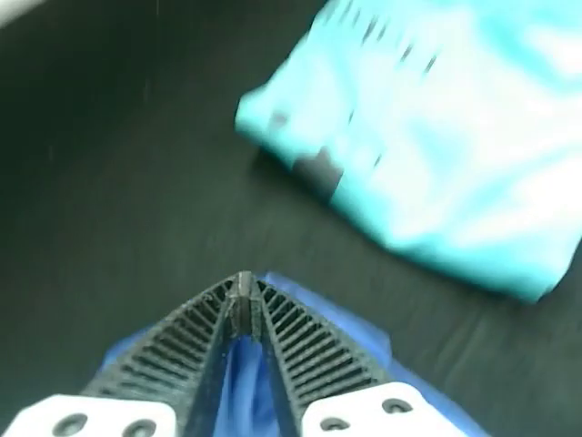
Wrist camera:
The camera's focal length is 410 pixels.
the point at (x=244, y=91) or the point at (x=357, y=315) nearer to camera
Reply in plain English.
The point at (x=357, y=315) is the nearer one.
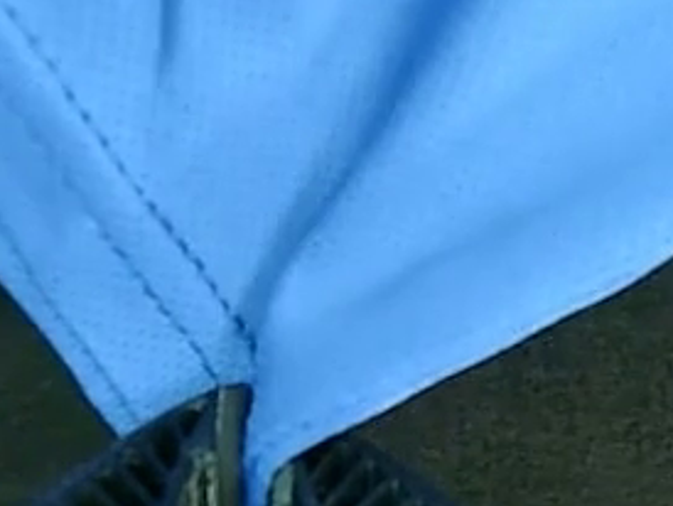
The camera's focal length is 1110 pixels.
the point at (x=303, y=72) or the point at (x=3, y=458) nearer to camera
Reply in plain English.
The point at (x=303, y=72) is the nearer one.
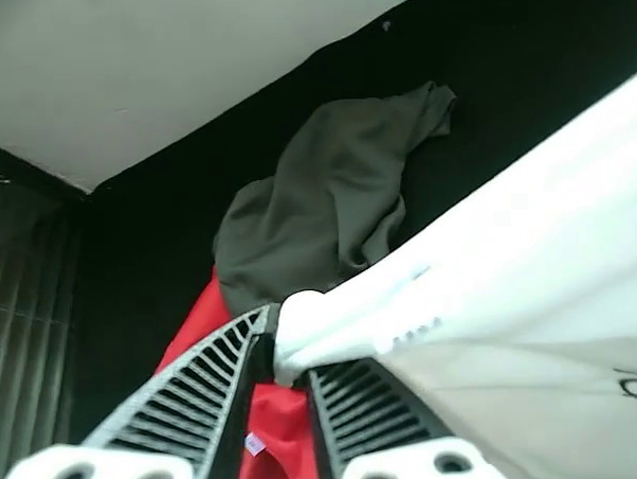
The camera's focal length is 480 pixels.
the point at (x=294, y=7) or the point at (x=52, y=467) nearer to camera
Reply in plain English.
The point at (x=52, y=467) is the nearer one.
